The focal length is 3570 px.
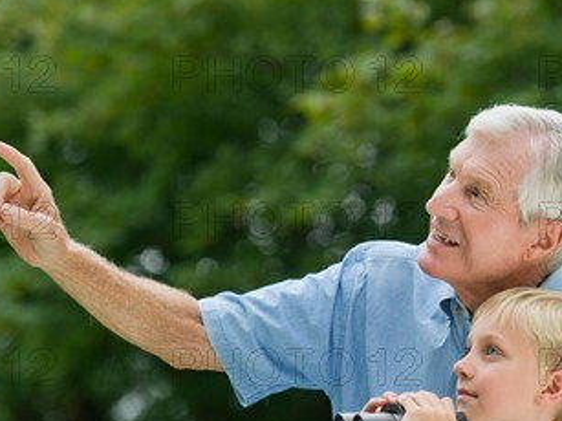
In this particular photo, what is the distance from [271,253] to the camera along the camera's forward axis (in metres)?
20.0

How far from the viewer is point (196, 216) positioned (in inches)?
789

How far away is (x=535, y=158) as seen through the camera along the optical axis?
20.3ft

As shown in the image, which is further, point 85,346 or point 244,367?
point 85,346

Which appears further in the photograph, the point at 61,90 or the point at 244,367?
the point at 61,90

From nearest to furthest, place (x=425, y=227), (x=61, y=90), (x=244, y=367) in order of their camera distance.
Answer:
(x=244, y=367) → (x=425, y=227) → (x=61, y=90)

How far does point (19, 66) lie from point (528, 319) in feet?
51.8

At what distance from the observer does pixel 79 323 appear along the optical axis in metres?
20.8

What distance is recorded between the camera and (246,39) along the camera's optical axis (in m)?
20.2

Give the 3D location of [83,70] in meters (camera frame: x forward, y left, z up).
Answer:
(20.45, 1.13, 0.80)

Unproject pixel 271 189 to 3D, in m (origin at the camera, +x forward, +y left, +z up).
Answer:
(18.90, 0.05, 0.11)

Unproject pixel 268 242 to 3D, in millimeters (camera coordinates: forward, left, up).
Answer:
(20208, 73, -181)

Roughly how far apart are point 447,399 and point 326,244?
46.5 feet

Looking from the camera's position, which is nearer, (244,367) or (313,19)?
(244,367)

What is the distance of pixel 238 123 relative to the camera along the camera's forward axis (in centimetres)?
2069

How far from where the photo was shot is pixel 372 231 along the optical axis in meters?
18.9

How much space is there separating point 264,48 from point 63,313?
194cm

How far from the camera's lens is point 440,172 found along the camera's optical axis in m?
18.0

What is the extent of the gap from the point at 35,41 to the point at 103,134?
101 cm

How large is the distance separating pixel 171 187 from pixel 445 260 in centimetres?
1460

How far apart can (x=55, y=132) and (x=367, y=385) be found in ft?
45.8

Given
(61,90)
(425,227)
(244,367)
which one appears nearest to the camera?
(244,367)

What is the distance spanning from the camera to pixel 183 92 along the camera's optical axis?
20.2 metres
